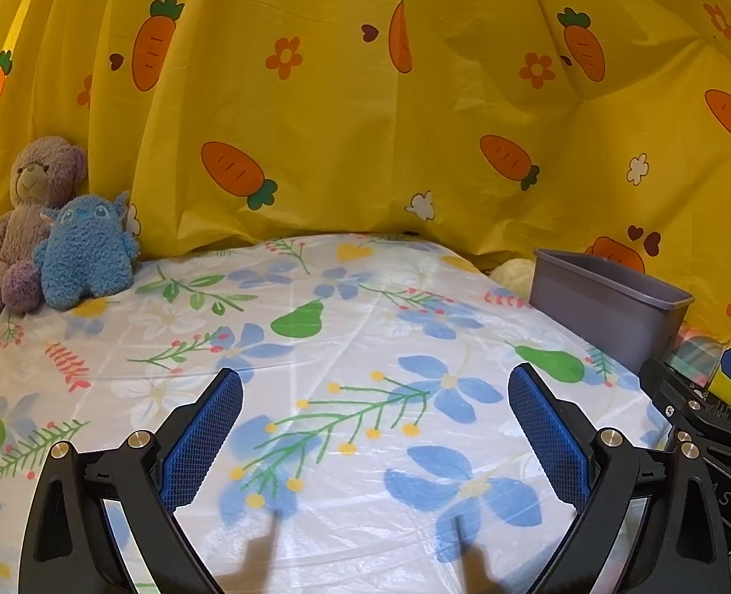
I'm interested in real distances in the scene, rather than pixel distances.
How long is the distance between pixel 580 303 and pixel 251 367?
38.9 cm

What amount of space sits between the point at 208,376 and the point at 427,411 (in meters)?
0.200

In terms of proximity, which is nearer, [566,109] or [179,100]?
[179,100]

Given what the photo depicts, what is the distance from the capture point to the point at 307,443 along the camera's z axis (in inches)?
8.68

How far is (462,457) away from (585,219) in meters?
0.647

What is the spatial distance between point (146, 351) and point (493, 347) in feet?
1.246

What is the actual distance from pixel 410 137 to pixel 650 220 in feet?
1.644

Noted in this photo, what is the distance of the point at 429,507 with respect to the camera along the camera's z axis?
0.576 ft

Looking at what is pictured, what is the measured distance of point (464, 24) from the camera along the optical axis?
46.8 centimetres

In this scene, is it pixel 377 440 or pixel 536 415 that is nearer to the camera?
pixel 536 415

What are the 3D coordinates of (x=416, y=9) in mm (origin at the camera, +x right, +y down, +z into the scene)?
(90, -527, 428)

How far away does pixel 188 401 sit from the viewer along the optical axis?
24.5 cm

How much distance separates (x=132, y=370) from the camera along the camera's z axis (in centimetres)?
26.6

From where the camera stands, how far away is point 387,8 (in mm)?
368

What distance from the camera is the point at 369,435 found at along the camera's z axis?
0.232 m

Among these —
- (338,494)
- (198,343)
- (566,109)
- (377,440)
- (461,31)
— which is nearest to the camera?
(338,494)

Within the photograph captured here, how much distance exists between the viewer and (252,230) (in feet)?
1.947

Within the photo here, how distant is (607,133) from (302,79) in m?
0.635

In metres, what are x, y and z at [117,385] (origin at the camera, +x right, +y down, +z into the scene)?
(-0.239, 0.088, 0.243)

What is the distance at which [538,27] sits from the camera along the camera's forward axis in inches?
16.55

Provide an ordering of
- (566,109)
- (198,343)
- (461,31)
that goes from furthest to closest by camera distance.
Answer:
(566,109), (461,31), (198,343)

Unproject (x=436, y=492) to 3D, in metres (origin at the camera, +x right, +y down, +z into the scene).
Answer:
(0.045, 0.129, 0.186)

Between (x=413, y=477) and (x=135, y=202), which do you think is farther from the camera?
(x=135, y=202)
